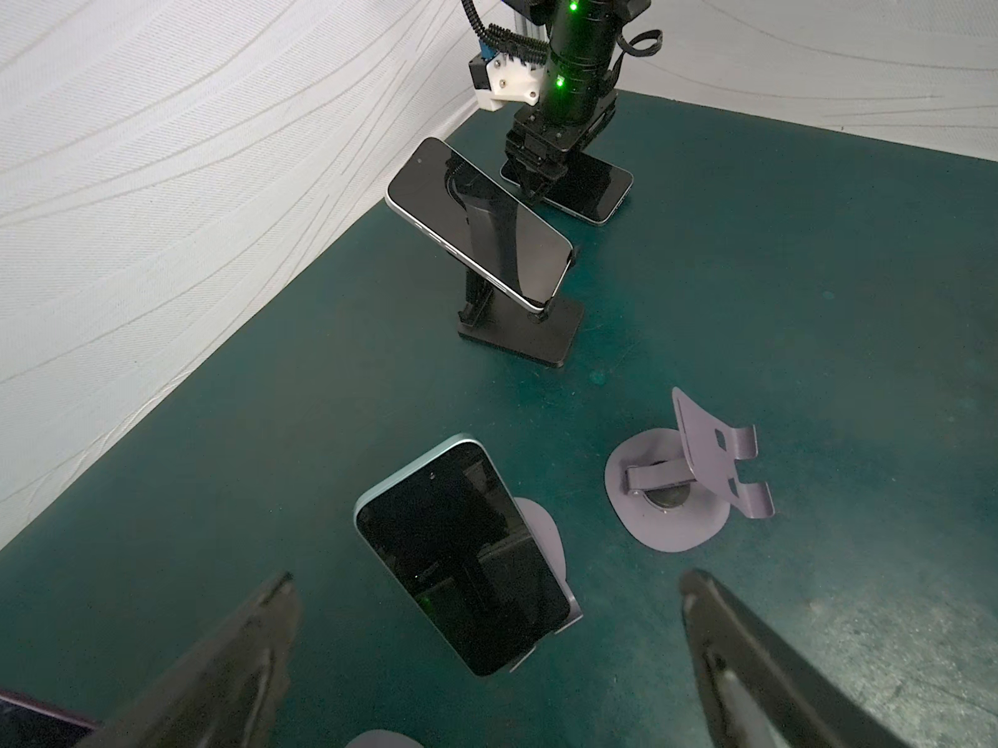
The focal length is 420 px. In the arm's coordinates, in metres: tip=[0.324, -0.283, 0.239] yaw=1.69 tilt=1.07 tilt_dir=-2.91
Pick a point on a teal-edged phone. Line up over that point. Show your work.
Teal-edged phone: at (460, 556)
Where the gripper would land: (552, 637)
Offset right in the image ≈ -0.040 m
Offset up in the image ≈ 0.033 m
Image right, in the arm's axes = (cos(yaw), sin(yaw)) = (cos(1.69), sin(1.69)) = (-0.119, 0.993)
Image up, in the arm's axes = (-sin(yaw), cos(yaw)) = (-0.993, -0.119)
Move = offset right * image right + offset up * image up = -0.040 * (-0.119, 0.993) + 0.033 * (-0.993, -0.119) = (-0.028, -0.044) m
New position = tip + move = (0.324, -0.283) + (-0.028, -0.044) = (0.296, -0.327) m
Distance to move = sqrt((-0.028)^2 + (-0.044)^2) = 0.052 m
Lined up before the move (within 0.02 m)? 0.052 >= 0.02, so no
